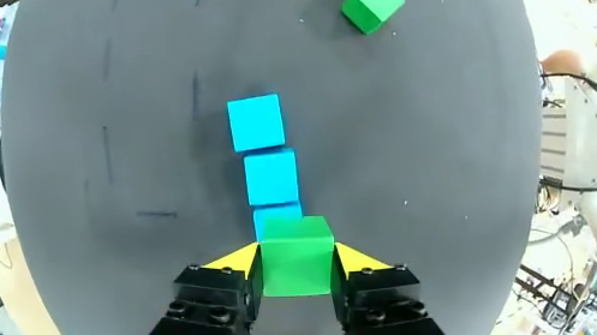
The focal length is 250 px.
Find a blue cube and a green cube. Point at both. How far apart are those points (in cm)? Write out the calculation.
Blue cube: pixel (254, 115), depth: about 14.4 cm
Green cube: pixel (374, 0), depth: about 14.2 cm
Gap across the image: about 11.1 cm
Depth gap = 14.4 - 14.2 = 0.2 cm
Total distance = sqrt(gap across the image^2 + depth gap^2) = sqrt(11.1^2 + 0.2^2) = 11.1 cm
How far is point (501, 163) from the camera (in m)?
0.196
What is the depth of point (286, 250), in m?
0.097
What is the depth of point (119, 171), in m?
0.167
